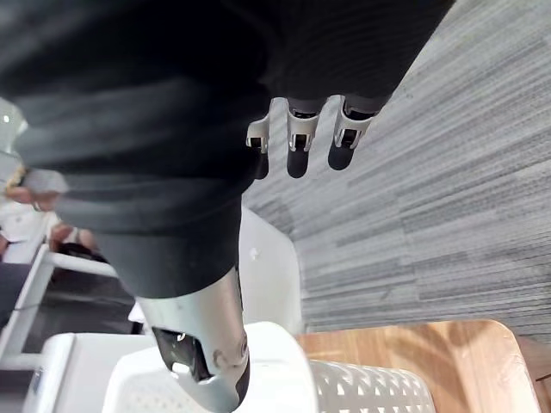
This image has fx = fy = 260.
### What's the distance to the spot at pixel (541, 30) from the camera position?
Roughly 596 millimetres.

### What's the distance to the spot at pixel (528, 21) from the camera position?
Roughly 627 millimetres.

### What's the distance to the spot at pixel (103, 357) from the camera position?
Roughly 437 millimetres.

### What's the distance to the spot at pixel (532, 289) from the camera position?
Roughly 485 millimetres.

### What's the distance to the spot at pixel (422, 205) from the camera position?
Roughly 695 millimetres.

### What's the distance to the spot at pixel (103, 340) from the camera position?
Roughly 457 millimetres.

